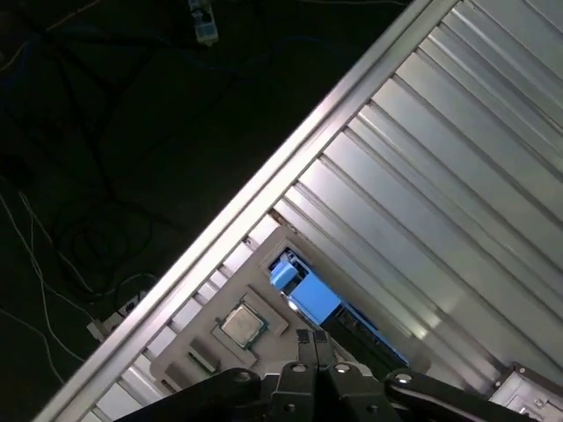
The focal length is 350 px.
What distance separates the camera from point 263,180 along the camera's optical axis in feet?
1.22

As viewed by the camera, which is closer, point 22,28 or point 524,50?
point 524,50

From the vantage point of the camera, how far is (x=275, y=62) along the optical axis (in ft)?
4.01

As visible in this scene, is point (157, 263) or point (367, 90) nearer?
point (367, 90)

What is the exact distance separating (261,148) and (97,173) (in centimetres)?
57.4

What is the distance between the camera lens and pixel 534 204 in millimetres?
374

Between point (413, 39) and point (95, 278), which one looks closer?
point (413, 39)

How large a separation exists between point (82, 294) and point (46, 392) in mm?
352

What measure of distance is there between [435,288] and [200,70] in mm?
1119

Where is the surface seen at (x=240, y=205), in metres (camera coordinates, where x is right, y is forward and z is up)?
(-0.043, 0.370, 0.011)

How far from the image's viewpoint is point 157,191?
3.917ft

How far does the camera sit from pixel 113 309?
1.18 meters

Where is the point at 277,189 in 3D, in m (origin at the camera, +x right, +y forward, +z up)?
(-0.004, 0.372, 0.028)

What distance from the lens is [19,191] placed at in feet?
3.91

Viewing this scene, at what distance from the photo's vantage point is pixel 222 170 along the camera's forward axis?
1.20m

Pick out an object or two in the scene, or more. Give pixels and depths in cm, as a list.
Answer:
- ribbed aluminium table (440, 175): 37.4 cm
- pale grey moulded fixture plate (197, 352): 33.5 cm
- small square silver processor chip (243, 326): 34.6 cm
- disk (343, 321): 21.4 cm

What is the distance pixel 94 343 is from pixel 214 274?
105.3cm

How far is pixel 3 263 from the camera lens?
118.8 centimetres
